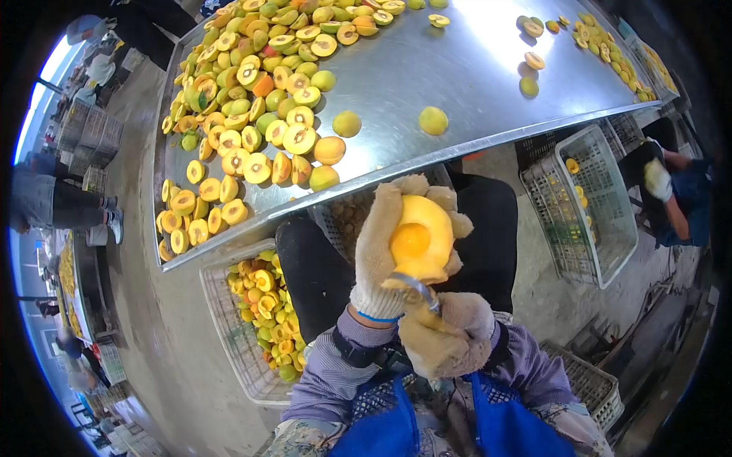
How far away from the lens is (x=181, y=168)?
52.3 centimetres

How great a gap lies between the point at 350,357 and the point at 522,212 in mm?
823

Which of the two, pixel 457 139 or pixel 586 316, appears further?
pixel 586 316

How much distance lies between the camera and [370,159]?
46.4 centimetres

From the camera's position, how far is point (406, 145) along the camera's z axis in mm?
451

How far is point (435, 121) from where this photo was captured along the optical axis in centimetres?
41.7

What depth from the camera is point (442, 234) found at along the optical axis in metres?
0.182

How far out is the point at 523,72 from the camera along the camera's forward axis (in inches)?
15.89

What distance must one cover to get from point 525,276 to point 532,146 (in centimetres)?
51.9

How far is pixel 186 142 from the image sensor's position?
1.649 ft

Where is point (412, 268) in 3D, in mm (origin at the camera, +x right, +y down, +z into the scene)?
(29, 26, 147)

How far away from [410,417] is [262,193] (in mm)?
484

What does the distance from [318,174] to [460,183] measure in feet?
1.090

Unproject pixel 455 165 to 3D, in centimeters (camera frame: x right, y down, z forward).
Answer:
(32.7, -23.1, 79.9)

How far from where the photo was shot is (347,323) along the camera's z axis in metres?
0.244

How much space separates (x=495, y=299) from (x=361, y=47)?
671 mm

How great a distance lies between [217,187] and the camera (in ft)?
1.560

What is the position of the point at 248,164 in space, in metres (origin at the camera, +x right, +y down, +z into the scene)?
(-0.255, -0.136, 0.449)

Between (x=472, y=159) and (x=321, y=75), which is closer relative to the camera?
(x=321, y=75)

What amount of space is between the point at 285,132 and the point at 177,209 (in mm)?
333
